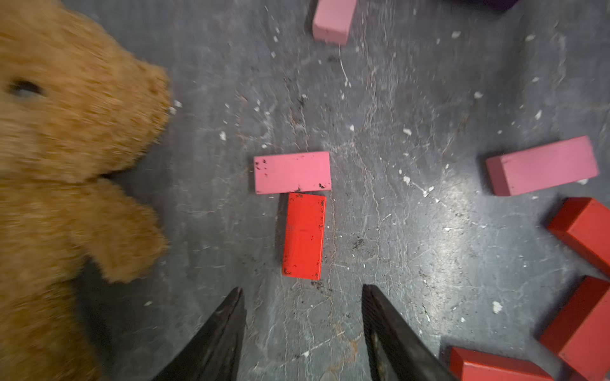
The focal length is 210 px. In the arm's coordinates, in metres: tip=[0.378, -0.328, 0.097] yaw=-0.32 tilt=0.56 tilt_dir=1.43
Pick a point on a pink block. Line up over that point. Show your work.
Pink block: at (291, 172)
Spot straight below the gripper: (314, 261)
Error right in the picture ≈ -0.017 m
Error up in the picture ≈ 0.063 m
Picture right, in the arm's axes = (cos(yaw), sin(yaw)) = (cos(-0.32), sin(-0.32)) = (0.949, -0.315)
Picture up, in the arm's axes = (-sin(yaw), cos(yaw)) = (0.315, 0.949)
Move = error right * picture right + error up * picture up = -0.017 * (0.949, -0.315) + 0.063 * (0.315, 0.949) = (0.004, 0.065) m
New position = tip + move = (0.378, -0.328) + (0.004, 0.065) = (0.382, -0.263) m
Distance to move = sqrt(0.004^2 + 0.065^2) = 0.065 m
Lined up before moving (within 0.02 m)? 0.065 >= 0.02, so no
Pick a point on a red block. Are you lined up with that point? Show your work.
Red block: at (303, 236)
Spot straight below the gripper: (314, 261)
Error right in the picture ≈ -0.008 m
Error up in the picture ≈ 0.017 m
Picture right, in the arm's axes = (cos(yaw), sin(yaw)) = (cos(-0.32), sin(-0.32)) = (0.949, -0.315)
Picture up, in the arm's axes = (-sin(yaw), cos(yaw)) = (0.315, 0.949)
Move = error right * picture right + error up * picture up = -0.008 * (0.949, -0.315) + 0.017 * (0.315, 0.949) = (-0.002, 0.019) m
New position = tip + move = (0.378, -0.328) + (-0.002, 0.019) = (0.376, -0.309) m
Distance to move = sqrt((-0.002)^2 + 0.019^2) = 0.019 m
Lined up (within 0.02 m)? 0.019 < 0.02, so yes
